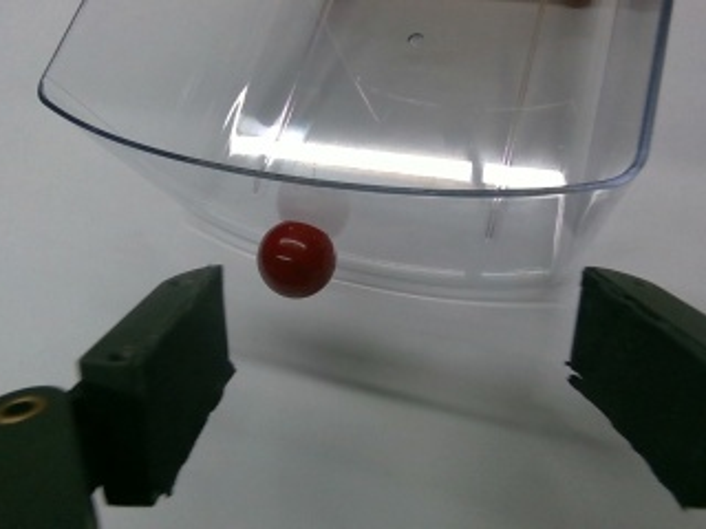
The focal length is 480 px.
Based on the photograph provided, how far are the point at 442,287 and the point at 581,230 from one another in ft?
0.14

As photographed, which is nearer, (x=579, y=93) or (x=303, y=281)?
(x=303, y=281)

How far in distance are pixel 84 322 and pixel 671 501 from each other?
6.44 inches

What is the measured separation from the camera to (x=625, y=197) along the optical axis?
13.4cm

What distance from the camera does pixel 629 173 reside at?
13.8 cm

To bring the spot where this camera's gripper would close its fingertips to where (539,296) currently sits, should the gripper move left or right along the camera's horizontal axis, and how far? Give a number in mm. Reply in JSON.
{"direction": "right", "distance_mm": 39}

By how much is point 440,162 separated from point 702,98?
0.08 meters

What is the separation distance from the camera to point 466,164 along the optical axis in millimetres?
150

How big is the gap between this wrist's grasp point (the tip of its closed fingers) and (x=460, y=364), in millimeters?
27

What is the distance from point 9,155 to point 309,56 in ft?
0.43

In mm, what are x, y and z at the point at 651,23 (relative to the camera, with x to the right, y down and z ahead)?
(103, -83, 162)

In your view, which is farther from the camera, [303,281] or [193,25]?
[193,25]

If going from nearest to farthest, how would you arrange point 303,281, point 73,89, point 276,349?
point 303,281 → point 276,349 → point 73,89

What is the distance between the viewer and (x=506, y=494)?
0.349ft

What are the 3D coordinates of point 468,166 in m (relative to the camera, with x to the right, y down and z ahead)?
(0.036, -0.031, 0.150)

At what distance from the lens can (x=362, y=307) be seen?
13.5 centimetres

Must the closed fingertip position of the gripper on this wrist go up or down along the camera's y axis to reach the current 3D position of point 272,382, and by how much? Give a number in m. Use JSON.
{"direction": "down", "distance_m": 0.025}

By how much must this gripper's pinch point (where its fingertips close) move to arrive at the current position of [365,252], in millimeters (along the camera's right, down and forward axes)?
(-7, -10, 30)

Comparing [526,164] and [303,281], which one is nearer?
[303,281]

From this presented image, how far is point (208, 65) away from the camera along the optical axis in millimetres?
200

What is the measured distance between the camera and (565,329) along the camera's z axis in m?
0.12

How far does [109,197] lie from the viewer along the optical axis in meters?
0.17

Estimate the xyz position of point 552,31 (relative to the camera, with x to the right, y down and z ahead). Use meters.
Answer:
(0.072, -0.084, 0.170)

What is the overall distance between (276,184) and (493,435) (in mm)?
102

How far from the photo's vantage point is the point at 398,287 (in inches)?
5.32

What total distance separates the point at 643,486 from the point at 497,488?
3.1 centimetres

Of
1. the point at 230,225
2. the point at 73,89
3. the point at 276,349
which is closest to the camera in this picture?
the point at 276,349
